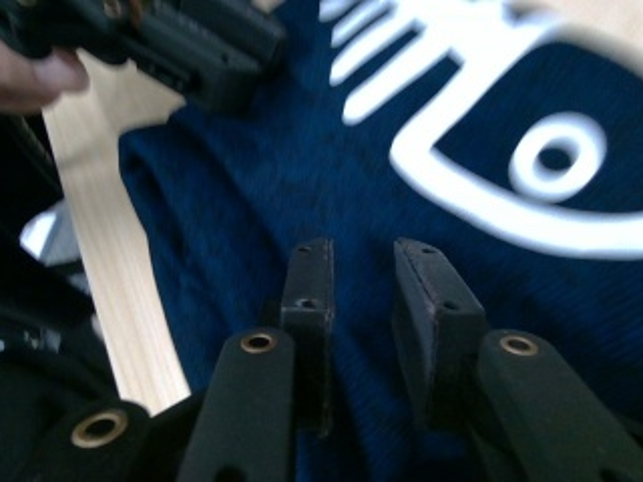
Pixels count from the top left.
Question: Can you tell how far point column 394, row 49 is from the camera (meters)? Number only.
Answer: 0.162

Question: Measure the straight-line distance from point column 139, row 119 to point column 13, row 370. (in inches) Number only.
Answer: 8.1

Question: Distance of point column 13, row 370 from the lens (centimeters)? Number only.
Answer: 31.6

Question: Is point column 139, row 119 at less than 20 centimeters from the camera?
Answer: no

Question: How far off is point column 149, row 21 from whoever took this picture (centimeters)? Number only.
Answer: 13.9

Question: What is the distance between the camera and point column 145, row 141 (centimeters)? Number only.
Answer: 18.8

